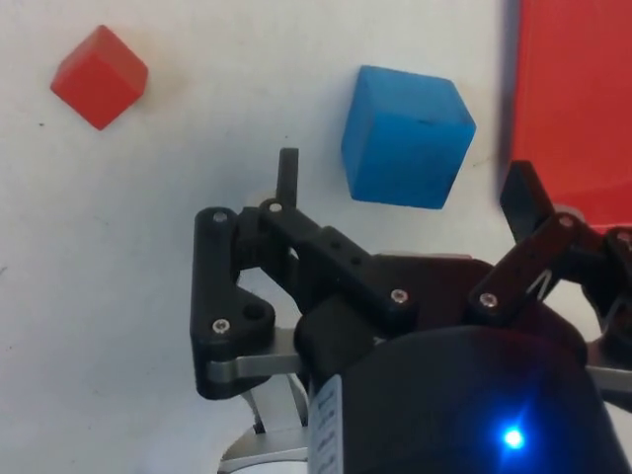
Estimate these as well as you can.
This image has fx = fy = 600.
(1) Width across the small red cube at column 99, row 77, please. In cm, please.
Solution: 4.0 cm.
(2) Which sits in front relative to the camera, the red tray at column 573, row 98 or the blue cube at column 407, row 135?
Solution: The blue cube.
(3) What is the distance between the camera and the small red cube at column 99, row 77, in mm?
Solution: 266 mm.
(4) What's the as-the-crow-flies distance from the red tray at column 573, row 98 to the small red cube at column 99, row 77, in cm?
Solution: 23.8 cm.
